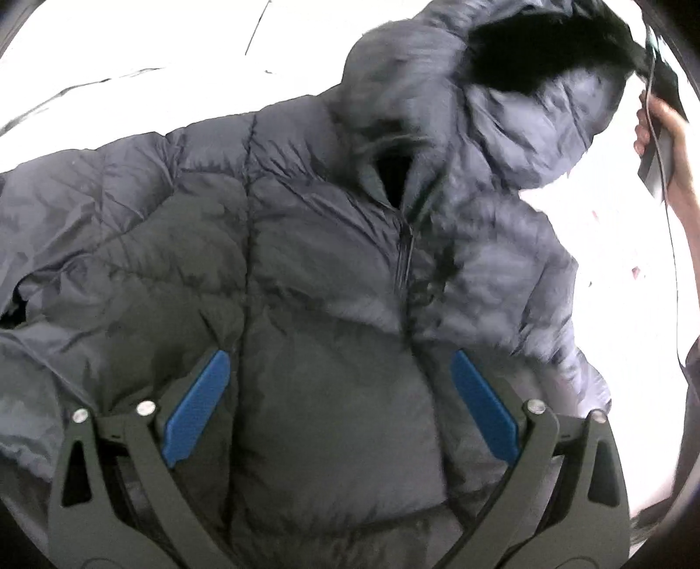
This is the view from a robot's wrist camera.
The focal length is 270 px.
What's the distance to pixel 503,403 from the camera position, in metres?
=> About 0.070 metres.
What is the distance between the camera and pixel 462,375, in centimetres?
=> About 10.2 centimetres.
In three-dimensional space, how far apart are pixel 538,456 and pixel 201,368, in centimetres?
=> About 11.3 centimetres.
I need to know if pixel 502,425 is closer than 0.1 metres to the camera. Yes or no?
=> Yes.
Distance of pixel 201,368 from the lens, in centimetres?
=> About 8.7 centimetres.
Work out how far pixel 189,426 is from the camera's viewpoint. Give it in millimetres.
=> About 67 millimetres.
